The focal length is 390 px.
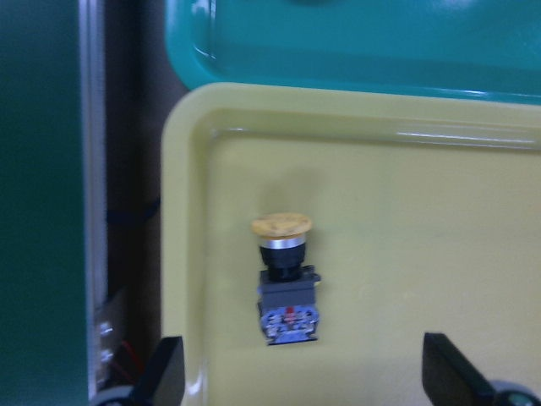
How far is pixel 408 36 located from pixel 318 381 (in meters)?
0.244

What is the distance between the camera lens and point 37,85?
0.568 ft

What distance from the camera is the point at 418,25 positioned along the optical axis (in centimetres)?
25.8

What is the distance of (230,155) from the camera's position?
25.3cm

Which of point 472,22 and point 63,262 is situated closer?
point 63,262

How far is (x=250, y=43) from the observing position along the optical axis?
0.811 ft

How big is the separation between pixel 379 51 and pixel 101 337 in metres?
0.237

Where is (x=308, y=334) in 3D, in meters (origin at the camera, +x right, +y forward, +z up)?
(0.020, 0.243, -0.083)

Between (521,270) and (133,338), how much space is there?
0.913ft

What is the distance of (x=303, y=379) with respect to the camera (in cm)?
27.5

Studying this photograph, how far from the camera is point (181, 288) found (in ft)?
0.773

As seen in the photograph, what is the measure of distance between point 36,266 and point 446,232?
25.0 cm

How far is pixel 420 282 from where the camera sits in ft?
0.907

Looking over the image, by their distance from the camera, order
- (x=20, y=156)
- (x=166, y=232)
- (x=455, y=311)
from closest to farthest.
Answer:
(x=20, y=156) → (x=166, y=232) → (x=455, y=311)

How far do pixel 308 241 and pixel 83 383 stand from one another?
0.152 metres

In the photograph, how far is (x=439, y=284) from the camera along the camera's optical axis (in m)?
0.278

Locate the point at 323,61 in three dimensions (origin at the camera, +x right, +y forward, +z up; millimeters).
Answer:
(31, 254, 90)

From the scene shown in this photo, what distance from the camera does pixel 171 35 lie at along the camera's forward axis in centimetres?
21.7

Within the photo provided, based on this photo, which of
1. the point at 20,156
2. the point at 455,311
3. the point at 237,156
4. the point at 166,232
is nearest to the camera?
the point at 20,156

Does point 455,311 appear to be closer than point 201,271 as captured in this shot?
No

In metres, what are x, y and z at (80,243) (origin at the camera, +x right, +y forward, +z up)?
(-0.091, 0.183, -0.020)

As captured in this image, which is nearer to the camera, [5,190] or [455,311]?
[5,190]

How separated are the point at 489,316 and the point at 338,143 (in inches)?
6.73
